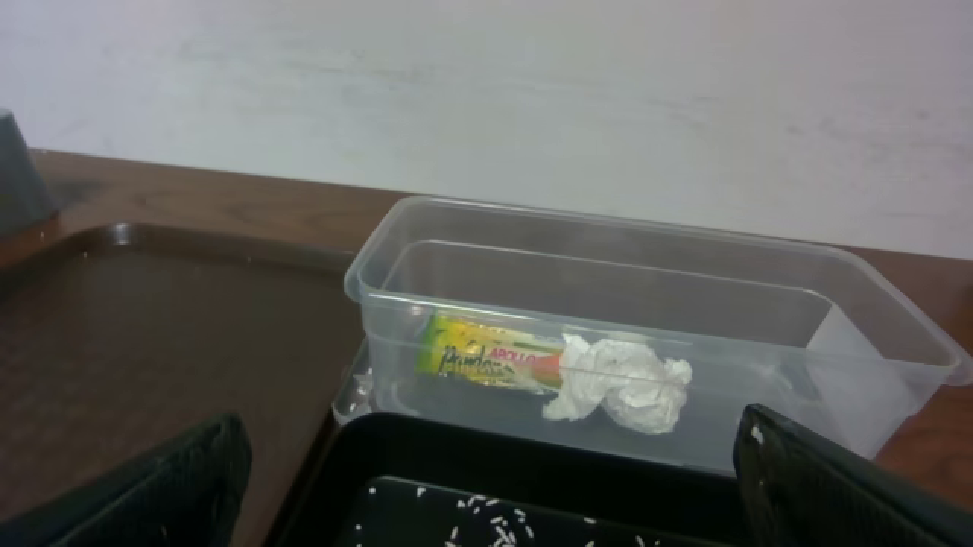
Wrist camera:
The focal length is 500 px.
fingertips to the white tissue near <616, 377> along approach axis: 14.3 cm
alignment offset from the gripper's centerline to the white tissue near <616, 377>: 7.0 cm right / 8.8 cm down
